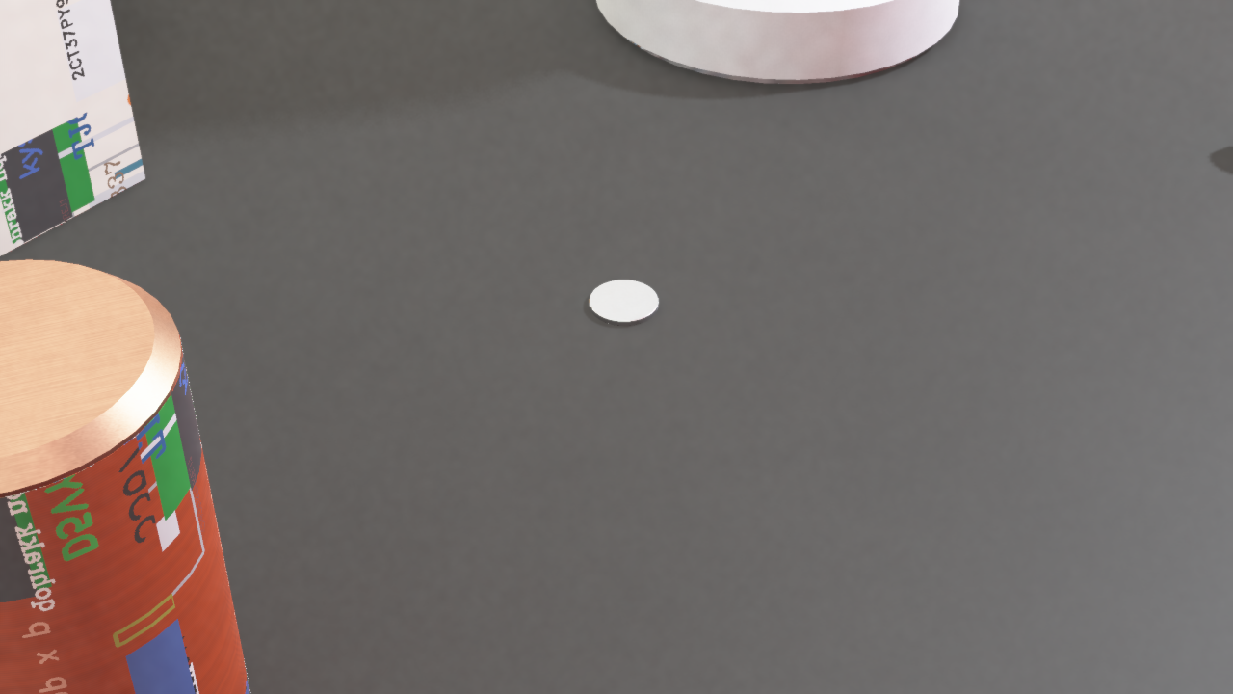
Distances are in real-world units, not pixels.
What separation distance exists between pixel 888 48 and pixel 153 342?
0.38 metres

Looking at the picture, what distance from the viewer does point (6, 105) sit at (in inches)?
20.09

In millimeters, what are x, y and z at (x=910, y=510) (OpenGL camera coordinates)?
(77, -43, -443)

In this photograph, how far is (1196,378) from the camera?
1.596ft

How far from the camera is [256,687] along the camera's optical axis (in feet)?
1.30

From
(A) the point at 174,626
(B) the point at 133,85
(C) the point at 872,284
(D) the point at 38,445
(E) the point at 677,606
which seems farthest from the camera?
(B) the point at 133,85

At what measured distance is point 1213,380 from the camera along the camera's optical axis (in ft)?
1.59

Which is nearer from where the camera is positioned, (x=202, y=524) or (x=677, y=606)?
(x=202, y=524)

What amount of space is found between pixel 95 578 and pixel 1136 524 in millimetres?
269

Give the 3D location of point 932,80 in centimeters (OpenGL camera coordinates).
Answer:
(11.7, 9.8, -62.2)

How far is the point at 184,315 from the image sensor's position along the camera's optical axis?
50.8 centimetres

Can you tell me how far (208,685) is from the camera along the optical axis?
33.4 centimetres

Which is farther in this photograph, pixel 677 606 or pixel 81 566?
pixel 677 606

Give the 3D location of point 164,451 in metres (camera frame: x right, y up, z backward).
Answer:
(-0.080, -0.018, -0.298)

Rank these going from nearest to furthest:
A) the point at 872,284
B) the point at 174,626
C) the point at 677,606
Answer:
the point at 174,626
the point at 677,606
the point at 872,284

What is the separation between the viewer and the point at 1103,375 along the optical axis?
1.599ft

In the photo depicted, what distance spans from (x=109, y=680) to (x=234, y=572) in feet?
0.38

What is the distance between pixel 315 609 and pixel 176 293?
0.14 metres

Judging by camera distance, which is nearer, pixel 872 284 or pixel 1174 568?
pixel 1174 568

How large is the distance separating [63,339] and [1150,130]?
0.42m

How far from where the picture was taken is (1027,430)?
1.537 ft

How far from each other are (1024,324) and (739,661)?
16.2 cm

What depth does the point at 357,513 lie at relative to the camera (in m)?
0.44
